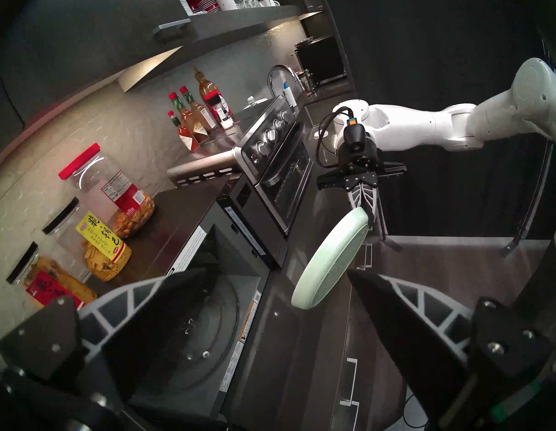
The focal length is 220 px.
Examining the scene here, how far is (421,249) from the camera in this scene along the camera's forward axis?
136.5 cm

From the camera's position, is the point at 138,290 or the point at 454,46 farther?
the point at 454,46

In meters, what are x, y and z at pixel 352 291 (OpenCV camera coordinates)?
(0.183, 0.185, 0.533)

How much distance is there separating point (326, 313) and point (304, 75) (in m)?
1.838

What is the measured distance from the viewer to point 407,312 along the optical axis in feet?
0.223

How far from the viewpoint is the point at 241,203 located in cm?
51.1

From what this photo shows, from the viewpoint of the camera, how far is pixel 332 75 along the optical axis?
5.928ft

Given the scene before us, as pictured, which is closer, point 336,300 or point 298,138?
point 336,300

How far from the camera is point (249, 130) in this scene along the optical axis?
1.954ft

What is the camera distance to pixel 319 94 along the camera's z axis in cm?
175.1

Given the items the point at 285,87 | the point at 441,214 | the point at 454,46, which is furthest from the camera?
the point at 285,87

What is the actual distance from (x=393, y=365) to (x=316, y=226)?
86.1cm

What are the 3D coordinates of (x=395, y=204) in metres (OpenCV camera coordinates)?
(0.695, -0.067, 1.279)

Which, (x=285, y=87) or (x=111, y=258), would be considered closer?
(x=111, y=258)

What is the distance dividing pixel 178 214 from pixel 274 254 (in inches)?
10.78

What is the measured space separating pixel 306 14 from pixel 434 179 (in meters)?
2.548

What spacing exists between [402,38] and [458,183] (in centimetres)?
76.3

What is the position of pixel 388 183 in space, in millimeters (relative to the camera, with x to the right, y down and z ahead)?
(606, -177, 1185)

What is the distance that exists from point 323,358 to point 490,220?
4.349 ft

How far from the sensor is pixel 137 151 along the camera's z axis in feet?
2.229

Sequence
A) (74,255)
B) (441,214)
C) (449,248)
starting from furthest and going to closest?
(449,248)
(441,214)
(74,255)

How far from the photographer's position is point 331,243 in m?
0.271

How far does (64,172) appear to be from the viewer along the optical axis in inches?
16.40
